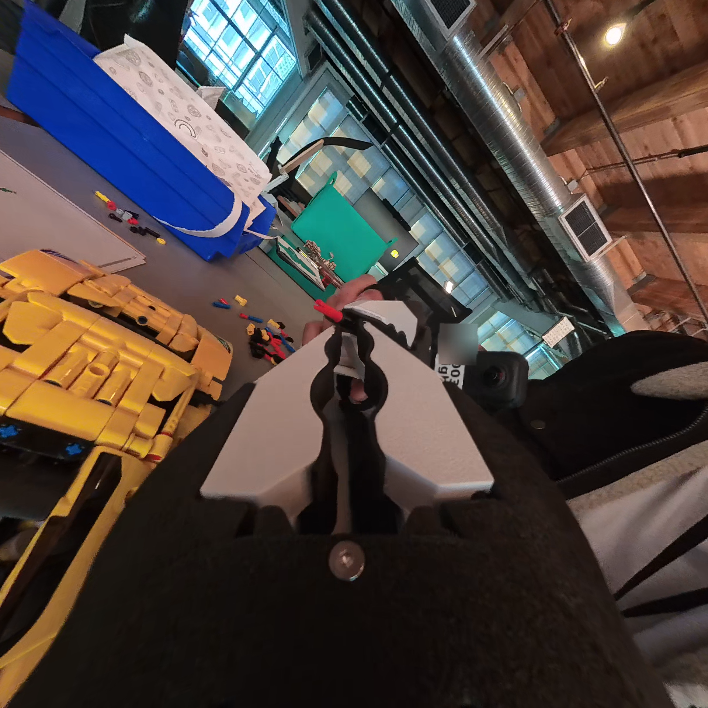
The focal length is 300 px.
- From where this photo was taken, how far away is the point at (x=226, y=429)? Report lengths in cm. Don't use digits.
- eight centimetres
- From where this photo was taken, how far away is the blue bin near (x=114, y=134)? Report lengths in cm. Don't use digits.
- thirty-five centimetres
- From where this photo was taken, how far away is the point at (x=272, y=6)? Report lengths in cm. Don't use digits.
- four hundred fifty-six centimetres
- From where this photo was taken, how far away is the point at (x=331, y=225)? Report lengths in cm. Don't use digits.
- one hundred thirty-two centimetres
